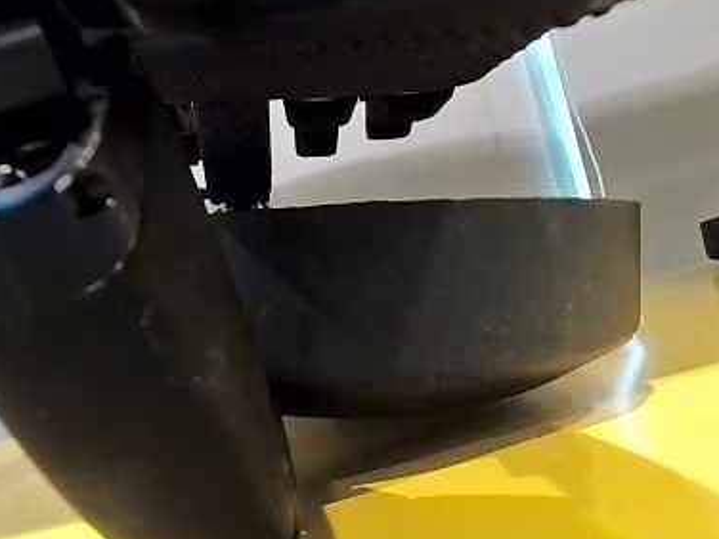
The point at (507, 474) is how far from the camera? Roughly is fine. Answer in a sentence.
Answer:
The distance between the lens and the point at (507, 474) is 4 in.
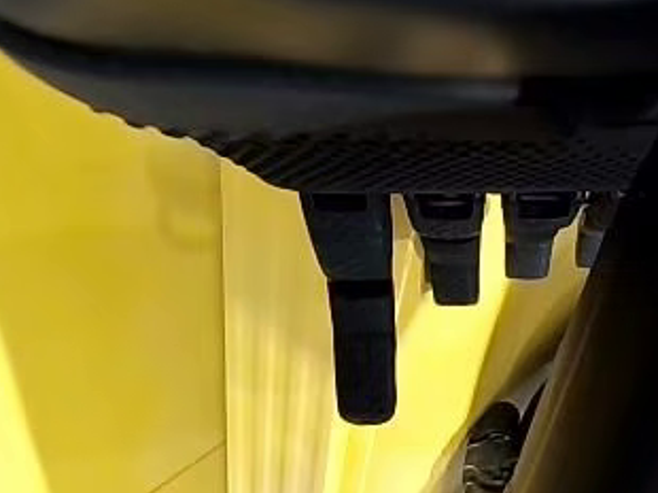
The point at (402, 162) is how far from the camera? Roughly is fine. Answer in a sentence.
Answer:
The distance between the lens and the point at (402, 162) is 4 in.
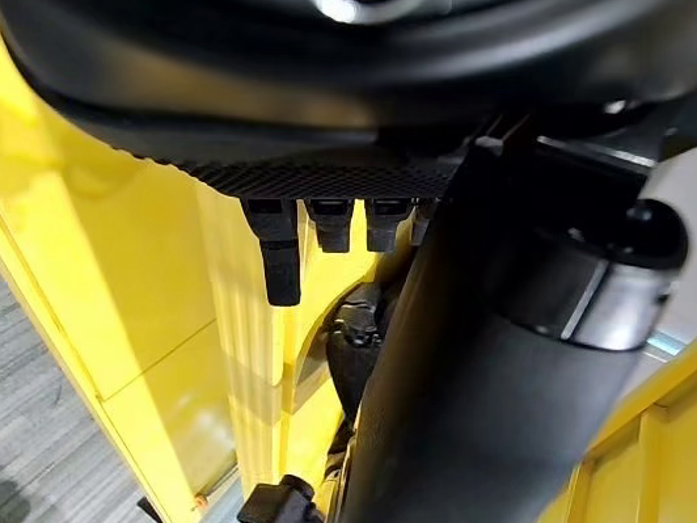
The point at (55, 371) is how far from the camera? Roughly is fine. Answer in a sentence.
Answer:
The distance between the lens and the point at (55, 371) is 30 in.
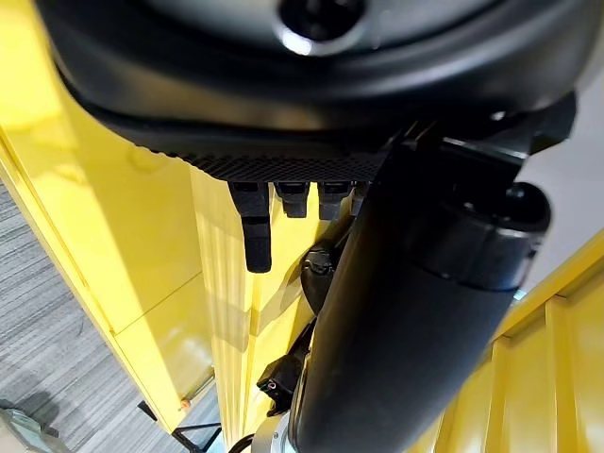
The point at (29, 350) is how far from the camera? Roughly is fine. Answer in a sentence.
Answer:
The distance between the lens and the point at (29, 350) is 26 in.
